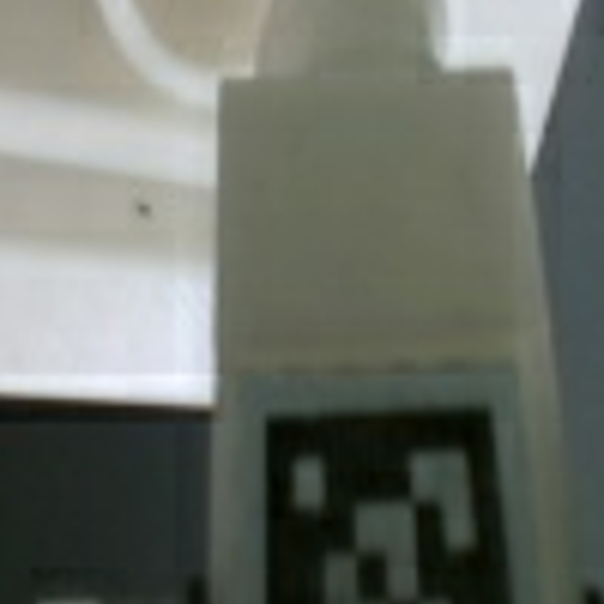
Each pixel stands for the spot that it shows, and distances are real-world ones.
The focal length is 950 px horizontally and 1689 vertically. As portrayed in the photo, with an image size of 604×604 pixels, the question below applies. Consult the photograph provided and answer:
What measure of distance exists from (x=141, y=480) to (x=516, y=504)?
0.512 ft

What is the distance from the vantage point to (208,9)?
14.0 cm

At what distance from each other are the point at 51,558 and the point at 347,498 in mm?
170

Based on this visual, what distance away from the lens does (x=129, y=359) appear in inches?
6.40

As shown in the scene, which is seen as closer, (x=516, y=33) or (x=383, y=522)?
(x=383, y=522)

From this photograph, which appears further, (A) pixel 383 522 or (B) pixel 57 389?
(B) pixel 57 389

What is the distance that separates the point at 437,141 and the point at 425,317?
0.036ft

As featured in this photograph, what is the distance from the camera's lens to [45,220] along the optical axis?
15.0cm

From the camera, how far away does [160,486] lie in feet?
0.737

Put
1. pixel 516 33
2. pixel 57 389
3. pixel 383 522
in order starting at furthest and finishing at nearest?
pixel 57 389, pixel 516 33, pixel 383 522

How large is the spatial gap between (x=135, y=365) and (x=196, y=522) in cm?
7.3

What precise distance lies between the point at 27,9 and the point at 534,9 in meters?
0.075

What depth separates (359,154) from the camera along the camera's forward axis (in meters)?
0.089

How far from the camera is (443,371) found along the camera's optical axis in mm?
82

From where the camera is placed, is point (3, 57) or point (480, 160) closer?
point (480, 160)

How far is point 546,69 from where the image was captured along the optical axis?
0.140 m

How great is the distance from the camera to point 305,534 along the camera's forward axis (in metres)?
0.077

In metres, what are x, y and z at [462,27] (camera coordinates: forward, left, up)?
(0.136, -0.023, 0.022)

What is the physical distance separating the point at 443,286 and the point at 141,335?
8.6cm

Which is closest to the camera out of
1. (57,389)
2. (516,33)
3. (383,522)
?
(383,522)

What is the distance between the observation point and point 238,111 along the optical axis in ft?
0.297

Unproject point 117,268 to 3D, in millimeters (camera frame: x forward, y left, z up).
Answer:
(154, 29, 3)

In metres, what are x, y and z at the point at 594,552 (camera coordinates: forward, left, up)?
(0.252, -0.077, -0.037)
